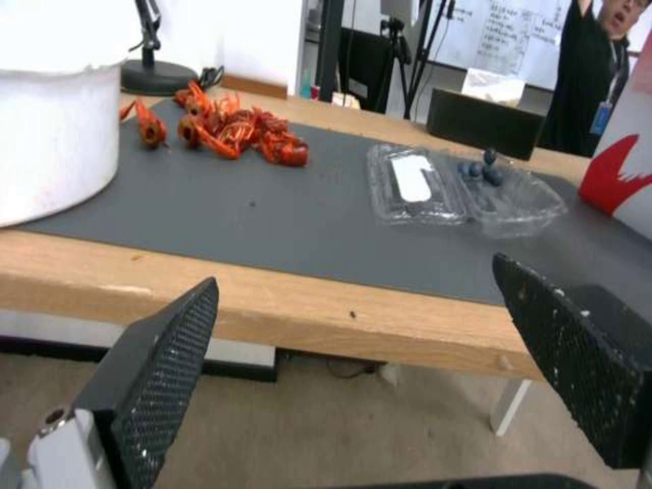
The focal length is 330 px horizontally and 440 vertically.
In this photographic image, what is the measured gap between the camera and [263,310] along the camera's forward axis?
9.03 inches

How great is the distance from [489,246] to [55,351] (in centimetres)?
134.0

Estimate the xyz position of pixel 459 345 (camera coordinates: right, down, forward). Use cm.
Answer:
(9.8, 5.2, 24.1)

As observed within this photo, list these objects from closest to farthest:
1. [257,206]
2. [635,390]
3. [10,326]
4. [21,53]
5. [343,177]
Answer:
[635,390] → [21,53] → [257,206] → [343,177] → [10,326]

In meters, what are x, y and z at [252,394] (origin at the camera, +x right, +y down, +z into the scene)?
(-0.246, 0.367, 1.113)

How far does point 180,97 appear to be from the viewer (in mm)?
552

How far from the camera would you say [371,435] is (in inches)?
42.54

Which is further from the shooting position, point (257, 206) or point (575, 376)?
point (257, 206)

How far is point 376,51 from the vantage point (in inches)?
87.33

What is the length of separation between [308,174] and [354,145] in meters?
0.172

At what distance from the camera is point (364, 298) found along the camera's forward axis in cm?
26.0

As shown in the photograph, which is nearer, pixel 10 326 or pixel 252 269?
pixel 252 269

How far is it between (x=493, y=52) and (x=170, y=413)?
308.3cm

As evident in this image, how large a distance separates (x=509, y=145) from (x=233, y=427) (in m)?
0.962

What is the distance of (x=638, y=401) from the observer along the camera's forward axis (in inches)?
2.51

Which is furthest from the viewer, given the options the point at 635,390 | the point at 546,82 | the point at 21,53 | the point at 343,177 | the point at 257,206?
the point at 546,82

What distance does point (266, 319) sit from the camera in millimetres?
229

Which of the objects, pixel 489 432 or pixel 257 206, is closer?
pixel 257 206

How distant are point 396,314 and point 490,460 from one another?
1093 mm

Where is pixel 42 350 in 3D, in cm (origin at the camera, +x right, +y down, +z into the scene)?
(-95.4, 25.0, 109.2)

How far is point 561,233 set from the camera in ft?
1.432

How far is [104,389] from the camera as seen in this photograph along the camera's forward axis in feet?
0.234

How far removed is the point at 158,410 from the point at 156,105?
0.560m
